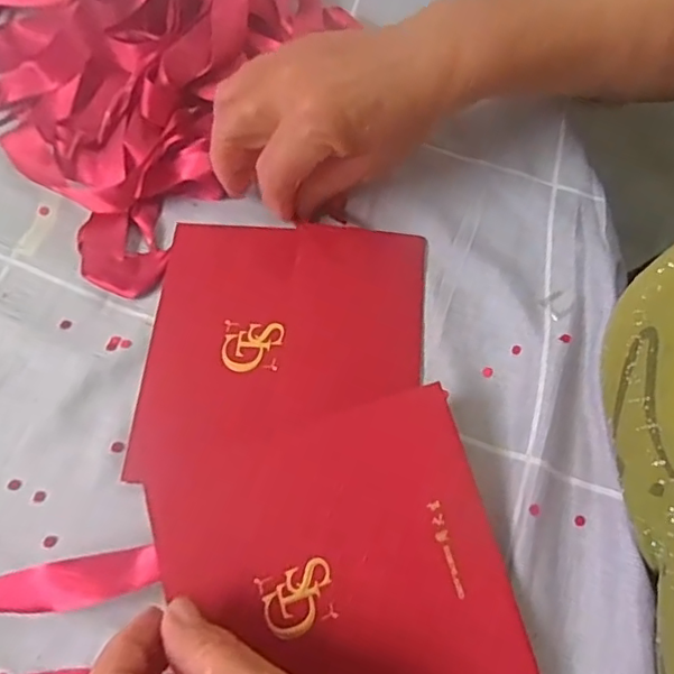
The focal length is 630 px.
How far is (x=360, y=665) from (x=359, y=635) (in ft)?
0.036

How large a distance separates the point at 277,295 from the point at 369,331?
0.175 feet

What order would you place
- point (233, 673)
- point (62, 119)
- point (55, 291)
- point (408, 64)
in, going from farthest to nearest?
point (62, 119), point (55, 291), point (408, 64), point (233, 673)

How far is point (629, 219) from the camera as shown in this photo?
4.061 ft

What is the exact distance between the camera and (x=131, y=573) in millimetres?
297

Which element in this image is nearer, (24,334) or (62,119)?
(24,334)

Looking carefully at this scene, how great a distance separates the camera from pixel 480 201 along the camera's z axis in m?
0.363

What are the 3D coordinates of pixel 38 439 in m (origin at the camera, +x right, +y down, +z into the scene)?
(-0.143, 0.049, 0.349)

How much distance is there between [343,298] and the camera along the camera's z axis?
34.0 centimetres

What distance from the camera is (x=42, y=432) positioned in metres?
0.350

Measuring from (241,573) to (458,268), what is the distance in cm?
18.4

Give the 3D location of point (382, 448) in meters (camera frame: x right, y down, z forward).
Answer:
(0.024, 0.050, 0.295)

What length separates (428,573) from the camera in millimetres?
278

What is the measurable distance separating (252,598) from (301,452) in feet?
0.205

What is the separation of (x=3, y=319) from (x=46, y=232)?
54 mm

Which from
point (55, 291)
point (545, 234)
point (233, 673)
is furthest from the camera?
point (55, 291)

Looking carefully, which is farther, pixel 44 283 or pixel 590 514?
pixel 44 283

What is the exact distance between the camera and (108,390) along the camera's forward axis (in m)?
0.348

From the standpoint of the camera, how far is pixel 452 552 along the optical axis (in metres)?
0.280

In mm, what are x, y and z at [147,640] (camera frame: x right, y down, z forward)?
(-67, 112, 260)

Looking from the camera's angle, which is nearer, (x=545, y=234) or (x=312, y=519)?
(x=312, y=519)

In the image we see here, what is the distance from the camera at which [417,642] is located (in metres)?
0.271

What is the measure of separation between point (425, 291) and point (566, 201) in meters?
0.101
